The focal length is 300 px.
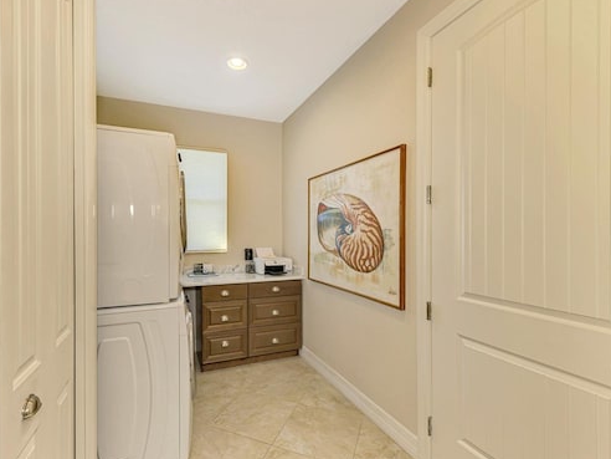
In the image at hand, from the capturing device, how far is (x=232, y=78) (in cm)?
251

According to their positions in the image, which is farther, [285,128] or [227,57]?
[285,128]

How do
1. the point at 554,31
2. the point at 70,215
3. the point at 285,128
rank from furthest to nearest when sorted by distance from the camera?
the point at 285,128 → the point at 554,31 → the point at 70,215

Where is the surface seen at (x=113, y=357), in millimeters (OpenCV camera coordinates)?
(-947, 625, 1360)

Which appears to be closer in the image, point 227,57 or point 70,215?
point 70,215

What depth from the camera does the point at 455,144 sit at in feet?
4.97

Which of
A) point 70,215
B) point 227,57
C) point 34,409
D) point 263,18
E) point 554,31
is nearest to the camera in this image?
point 34,409

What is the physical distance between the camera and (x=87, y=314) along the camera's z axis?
3.49ft

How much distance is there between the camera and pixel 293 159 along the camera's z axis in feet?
10.8

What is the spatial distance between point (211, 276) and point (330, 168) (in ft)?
5.31

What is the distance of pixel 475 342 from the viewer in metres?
1.43

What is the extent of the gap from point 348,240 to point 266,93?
5.31ft

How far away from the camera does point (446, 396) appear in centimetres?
156

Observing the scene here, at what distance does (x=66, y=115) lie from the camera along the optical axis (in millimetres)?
919

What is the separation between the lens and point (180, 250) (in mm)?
1740

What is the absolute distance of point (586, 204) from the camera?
42.9 inches

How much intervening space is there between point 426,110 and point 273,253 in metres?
2.31

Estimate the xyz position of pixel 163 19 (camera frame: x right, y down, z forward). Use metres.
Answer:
(-0.91, -1.32, 1.77)

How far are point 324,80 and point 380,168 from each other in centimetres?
115

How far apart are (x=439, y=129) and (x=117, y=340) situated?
6.31 feet

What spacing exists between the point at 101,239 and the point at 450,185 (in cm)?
173

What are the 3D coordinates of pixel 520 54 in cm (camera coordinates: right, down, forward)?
(83, -69, 126)

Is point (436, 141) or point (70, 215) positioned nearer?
point (70, 215)
